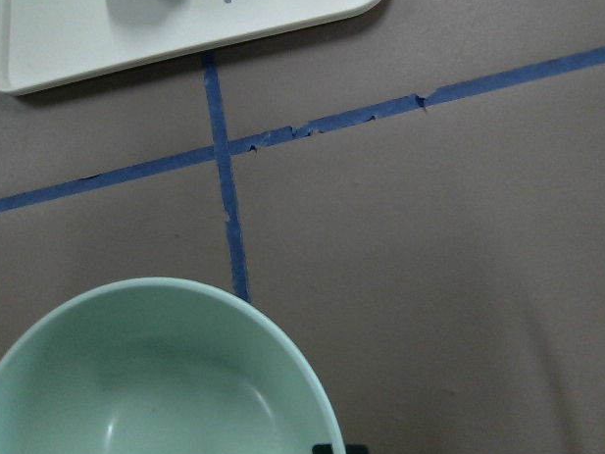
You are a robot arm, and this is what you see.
Of point (281, 448) and point (277, 231), the one in front from the camera's view is point (281, 448).
The image puts point (273, 131) at a depth of 29.0 cm.
Depth comparison of point (529, 161) and point (319, 46): the farther is point (319, 46).
The segment joining point (529, 161) and point (273, 131) has a length of 15.3 cm.
